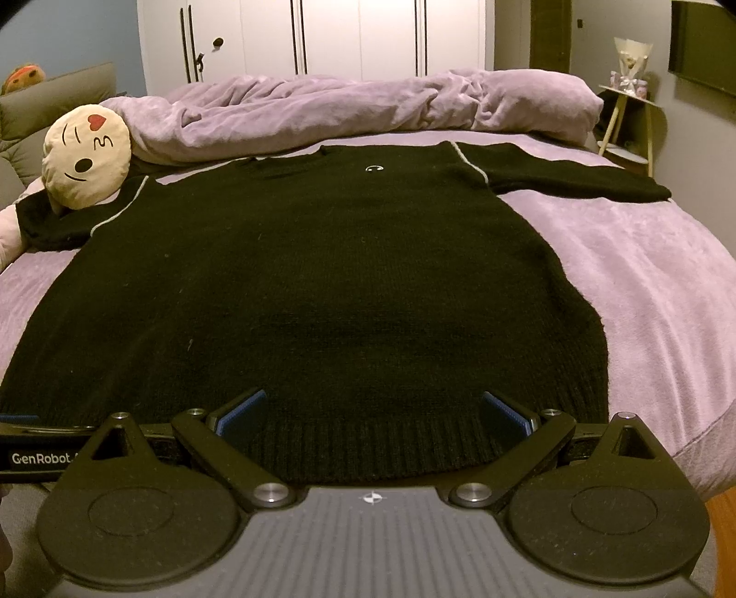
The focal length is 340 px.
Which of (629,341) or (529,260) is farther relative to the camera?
(529,260)

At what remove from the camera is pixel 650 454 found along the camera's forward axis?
0.06 metres

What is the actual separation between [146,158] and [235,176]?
1.326ft

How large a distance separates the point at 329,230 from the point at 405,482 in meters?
0.25

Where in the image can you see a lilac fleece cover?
[644,285]

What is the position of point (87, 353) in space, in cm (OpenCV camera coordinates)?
(-25.4, 3.8, 22.7)

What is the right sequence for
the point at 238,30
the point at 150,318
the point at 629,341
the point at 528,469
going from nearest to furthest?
the point at 528,469 < the point at 629,341 < the point at 150,318 < the point at 238,30

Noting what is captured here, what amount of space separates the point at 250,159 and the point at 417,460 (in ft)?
2.00

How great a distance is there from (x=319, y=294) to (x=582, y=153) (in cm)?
72.9

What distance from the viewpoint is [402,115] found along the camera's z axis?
0.70m

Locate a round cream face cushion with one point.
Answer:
(85, 151)

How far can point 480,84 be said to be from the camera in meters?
0.70

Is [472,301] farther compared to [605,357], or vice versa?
[472,301]

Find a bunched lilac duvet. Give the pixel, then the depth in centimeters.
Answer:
(368, 101), 67.2 centimeters

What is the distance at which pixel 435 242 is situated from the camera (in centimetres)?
30.9

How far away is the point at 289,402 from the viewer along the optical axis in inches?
7.90

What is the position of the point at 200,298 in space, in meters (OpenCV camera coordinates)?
(-0.140, -0.010, 0.256)

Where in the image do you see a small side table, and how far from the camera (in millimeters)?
(627,154), 1579 millimeters

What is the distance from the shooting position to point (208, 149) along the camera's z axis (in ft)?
2.09

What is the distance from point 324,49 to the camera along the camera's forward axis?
172.5 cm

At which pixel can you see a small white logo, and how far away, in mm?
[373,168], 487 mm

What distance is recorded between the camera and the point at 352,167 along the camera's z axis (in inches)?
19.93
